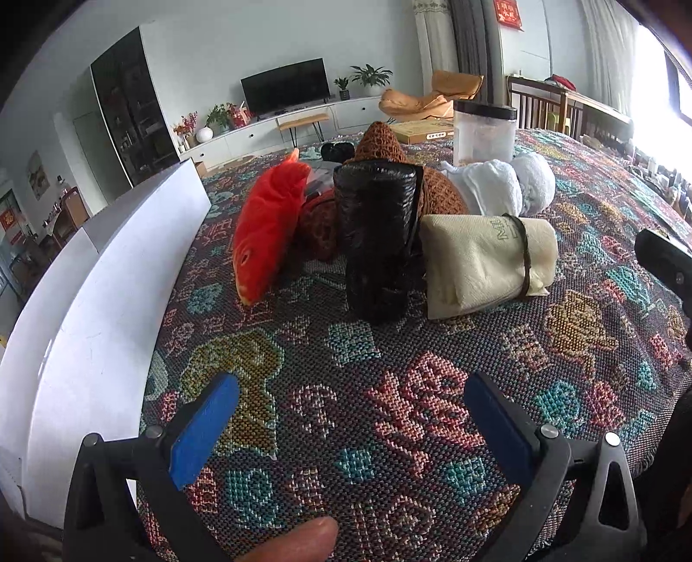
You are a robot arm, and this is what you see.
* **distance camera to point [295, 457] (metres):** 0.13
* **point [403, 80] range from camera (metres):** 2.12
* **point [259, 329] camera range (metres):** 0.20
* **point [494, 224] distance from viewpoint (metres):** 0.16
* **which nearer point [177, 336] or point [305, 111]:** point [177, 336]
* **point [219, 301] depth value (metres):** 0.23
